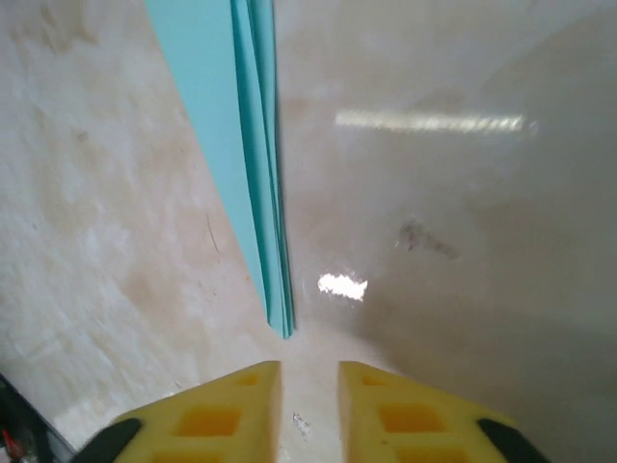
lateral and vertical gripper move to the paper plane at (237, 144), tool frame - left by 0.021 metres, up by 0.049 metres
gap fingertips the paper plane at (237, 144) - 0.067 metres
